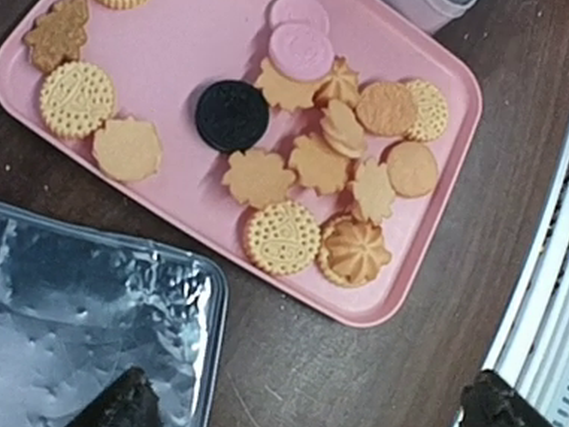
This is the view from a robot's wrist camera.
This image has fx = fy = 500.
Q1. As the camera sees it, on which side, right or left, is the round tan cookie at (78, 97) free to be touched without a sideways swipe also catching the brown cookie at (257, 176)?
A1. Left

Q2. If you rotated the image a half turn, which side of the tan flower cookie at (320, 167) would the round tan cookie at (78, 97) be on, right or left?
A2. Right

